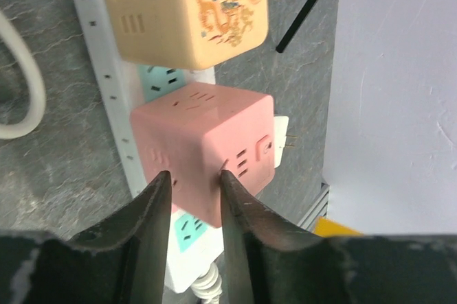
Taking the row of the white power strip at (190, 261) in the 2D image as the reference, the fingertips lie above it.
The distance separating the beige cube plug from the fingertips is 7.5 cm.
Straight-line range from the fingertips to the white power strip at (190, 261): 13.0 cm.
